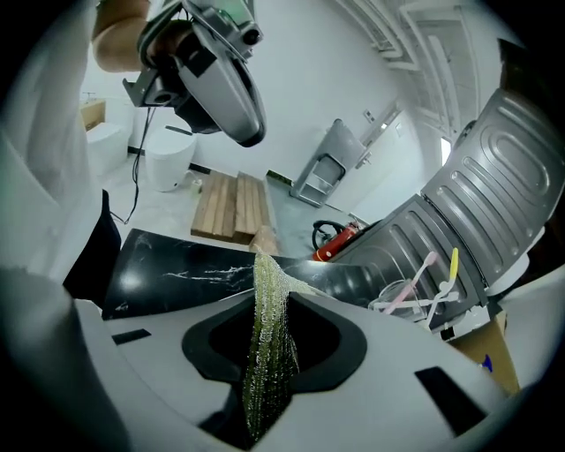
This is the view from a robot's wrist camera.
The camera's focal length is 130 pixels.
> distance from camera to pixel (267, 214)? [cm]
135 centimetres
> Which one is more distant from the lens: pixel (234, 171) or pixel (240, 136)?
Pixel (234, 171)
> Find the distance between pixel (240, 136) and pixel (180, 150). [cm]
125 centimetres
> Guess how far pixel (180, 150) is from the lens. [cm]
86 centimetres
